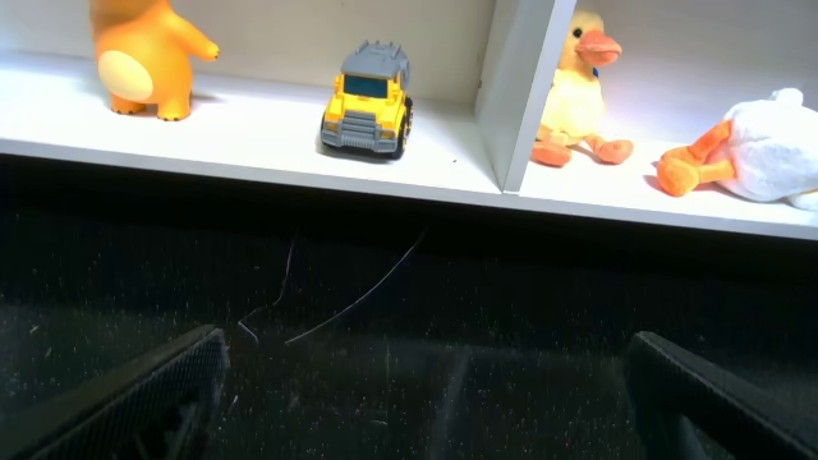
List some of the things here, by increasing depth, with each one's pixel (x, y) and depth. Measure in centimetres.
- yellow toy truck: [370, 107]; 29.5 cm
- orange dinosaur figurine: [143, 49]; 30.1 cm
- white plush toy: [766, 150]; 30.4 cm
- yellow plush duck: [574, 110]; 34.3 cm

